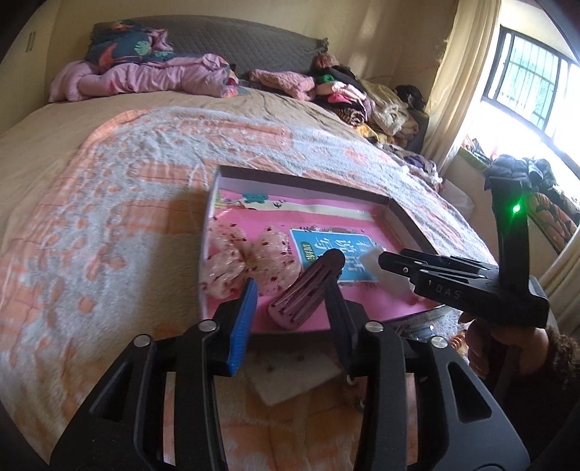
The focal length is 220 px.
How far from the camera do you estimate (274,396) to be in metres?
0.127

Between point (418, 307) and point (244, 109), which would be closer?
point (418, 307)

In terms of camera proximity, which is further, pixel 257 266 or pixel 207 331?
pixel 257 266

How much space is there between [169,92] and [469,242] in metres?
1.337

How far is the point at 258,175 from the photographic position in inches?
11.82

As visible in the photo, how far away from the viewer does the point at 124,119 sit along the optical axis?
15.89 inches

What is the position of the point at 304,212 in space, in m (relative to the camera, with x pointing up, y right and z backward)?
(0.026, 0.021, -0.312)

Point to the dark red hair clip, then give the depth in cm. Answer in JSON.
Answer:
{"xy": [308, 286], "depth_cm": 20.1}

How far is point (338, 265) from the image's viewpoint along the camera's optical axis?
0.705 ft

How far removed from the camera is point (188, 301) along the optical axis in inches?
6.49

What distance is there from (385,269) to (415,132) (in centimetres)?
185.2

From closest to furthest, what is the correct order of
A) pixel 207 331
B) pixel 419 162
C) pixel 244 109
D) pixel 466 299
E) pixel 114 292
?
pixel 207 331 < pixel 466 299 < pixel 114 292 < pixel 244 109 < pixel 419 162

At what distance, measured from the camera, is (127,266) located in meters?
0.165

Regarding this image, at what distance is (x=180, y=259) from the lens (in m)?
0.193

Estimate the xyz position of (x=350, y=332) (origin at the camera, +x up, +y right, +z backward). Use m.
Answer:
(-0.038, 0.023, -0.075)

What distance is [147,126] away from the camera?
416mm

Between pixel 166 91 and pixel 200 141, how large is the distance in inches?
31.58

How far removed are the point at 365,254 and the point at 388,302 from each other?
0.206 feet
